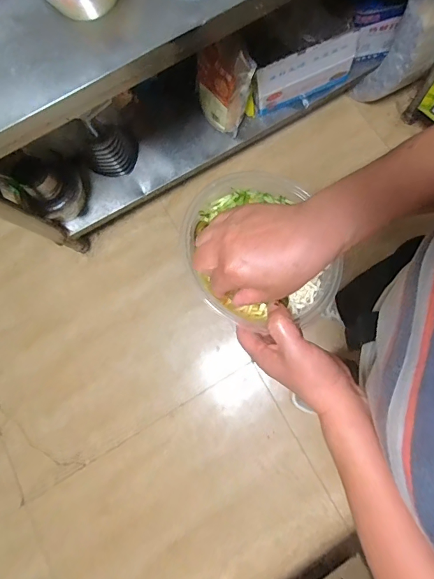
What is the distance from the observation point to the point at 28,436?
1.450 meters

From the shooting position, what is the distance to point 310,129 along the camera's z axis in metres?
1.399

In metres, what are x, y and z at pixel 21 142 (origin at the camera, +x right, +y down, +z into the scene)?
(-0.341, -0.266, 0.680)

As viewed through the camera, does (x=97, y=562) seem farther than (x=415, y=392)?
Yes

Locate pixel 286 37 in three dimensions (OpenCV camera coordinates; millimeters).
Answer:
(202, -741, 1032)

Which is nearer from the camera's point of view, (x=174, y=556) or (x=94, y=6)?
(x=94, y=6)

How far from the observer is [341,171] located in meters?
1.483

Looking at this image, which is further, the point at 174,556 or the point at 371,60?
the point at 174,556

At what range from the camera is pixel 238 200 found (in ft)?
1.363

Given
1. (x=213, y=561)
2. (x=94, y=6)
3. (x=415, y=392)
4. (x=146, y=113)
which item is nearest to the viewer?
(x=415, y=392)

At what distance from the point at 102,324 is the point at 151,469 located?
493 millimetres

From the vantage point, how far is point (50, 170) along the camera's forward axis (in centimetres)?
121.0

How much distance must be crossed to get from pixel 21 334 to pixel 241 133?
1.037m

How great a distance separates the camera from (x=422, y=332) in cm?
29.5

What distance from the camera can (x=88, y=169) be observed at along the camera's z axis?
4.150 feet

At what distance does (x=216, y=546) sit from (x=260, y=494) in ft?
0.675

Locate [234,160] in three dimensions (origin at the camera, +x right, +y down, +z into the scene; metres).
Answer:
(0.066, -0.498, 1.420)

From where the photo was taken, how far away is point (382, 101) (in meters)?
1.419

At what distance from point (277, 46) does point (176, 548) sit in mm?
1567

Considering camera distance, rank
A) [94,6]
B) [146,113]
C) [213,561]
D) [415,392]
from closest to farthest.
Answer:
[415,392] < [94,6] < [146,113] < [213,561]

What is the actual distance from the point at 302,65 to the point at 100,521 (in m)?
1.548

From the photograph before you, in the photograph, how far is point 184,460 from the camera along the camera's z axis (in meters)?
1.426

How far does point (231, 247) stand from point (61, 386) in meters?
1.298
